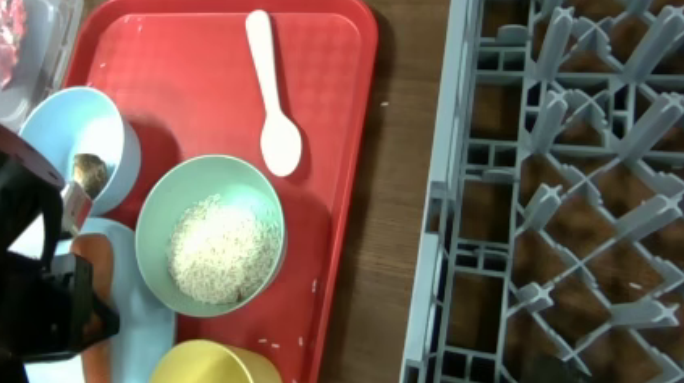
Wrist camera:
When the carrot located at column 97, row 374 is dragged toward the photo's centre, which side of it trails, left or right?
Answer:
left
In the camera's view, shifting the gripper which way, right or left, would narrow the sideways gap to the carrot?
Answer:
left
